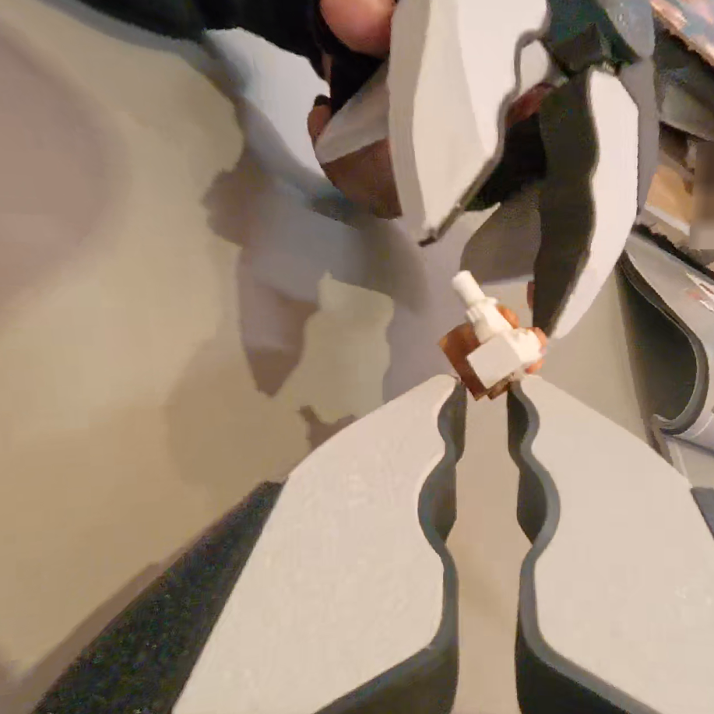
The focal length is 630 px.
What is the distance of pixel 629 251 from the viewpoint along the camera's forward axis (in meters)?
0.331

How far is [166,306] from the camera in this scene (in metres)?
0.213

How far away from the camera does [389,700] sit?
64 millimetres

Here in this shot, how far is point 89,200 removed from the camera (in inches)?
9.03

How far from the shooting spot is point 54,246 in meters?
0.213

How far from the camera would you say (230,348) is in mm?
212

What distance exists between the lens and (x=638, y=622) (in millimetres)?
65

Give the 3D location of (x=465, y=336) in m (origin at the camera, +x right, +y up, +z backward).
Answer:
(0.026, 0.004, -0.135)

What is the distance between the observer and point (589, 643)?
0.064 meters

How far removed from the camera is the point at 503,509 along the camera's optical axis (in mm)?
206
